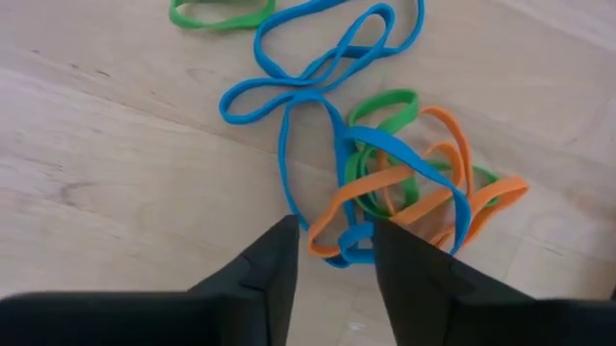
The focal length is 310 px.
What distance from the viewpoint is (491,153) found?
0.144 meters

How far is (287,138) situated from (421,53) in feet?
0.226

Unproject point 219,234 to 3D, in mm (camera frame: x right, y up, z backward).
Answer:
(-39, -26, -137)

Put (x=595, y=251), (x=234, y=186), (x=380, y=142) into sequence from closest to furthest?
(x=380, y=142) < (x=234, y=186) < (x=595, y=251)

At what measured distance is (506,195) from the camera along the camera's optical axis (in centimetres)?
14.3

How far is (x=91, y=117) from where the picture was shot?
4.95 inches

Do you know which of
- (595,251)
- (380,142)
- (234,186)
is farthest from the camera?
(595,251)

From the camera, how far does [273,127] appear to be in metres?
0.133

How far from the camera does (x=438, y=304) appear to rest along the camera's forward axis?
6.5 centimetres

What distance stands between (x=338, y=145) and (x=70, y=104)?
109 mm

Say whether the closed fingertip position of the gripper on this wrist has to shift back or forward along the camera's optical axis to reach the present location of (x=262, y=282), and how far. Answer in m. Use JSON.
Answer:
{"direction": "back", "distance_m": 0.048}

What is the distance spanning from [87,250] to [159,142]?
0.056m

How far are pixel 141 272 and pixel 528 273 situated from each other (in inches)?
7.23

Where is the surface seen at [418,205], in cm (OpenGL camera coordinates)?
(4.4, -1.2, -12.5)

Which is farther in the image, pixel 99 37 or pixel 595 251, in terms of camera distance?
pixel 595 251

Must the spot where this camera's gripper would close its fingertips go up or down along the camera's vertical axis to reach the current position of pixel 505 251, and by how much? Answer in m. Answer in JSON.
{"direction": "down", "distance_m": 0.019}

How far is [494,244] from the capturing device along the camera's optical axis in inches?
5.91

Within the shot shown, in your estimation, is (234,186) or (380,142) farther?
(234,186)

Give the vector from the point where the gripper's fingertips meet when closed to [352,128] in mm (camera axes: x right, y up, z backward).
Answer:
(6, 36, -11)

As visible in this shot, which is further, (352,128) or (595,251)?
(595,251)

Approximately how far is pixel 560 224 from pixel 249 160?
6.03 inches

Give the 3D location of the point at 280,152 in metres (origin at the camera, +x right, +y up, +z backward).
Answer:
(-0.012, 0.009, -0.132)

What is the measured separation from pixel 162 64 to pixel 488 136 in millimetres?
145

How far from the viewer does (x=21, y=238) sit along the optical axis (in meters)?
0.129

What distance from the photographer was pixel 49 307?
3.4 cm

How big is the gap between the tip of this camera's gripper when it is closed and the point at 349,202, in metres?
0.028

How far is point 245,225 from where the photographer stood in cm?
13.8
